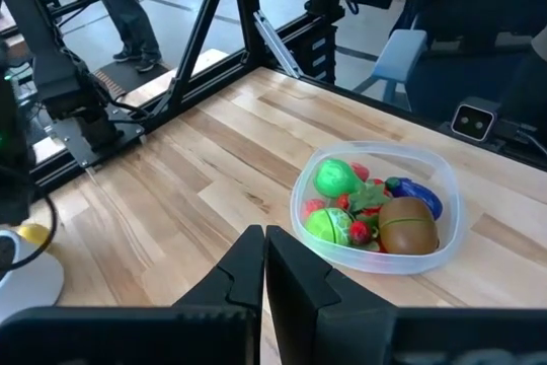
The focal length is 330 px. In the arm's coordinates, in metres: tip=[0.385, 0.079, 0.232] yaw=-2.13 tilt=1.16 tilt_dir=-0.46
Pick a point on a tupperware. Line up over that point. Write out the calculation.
Tupperware: at (374, 207)
Going straight down, the gripper lands: below the image
Offset right in the image ≈ 0.092 m
Offset up in the image ≈ 0.175 m
Image right, in the arm's axes = (cos(yaw), sin(yaw)) = (cos(-2.13), sin(-2.13)) = (-0.531, -0.848)
Image up, in the arm's axes = (-sin(yaw), cos(yaw)) = (0.848, -0.531)
Move = offset right · image right + offset up · image up = 0.092 · (-0.531, -0.848) + 0.175 · (0.848, -0.531) = (0.100, -0.171) m
Target = tip + move = (0.385, 0.079) + (0.100, -0.171) = (0.485, -0.092) m
Length of the move = √(0.100² + (-0.171)²) = 0.198 m
Lined up already (within 0.02 m)? 0.198 ≥ 0.02, so no
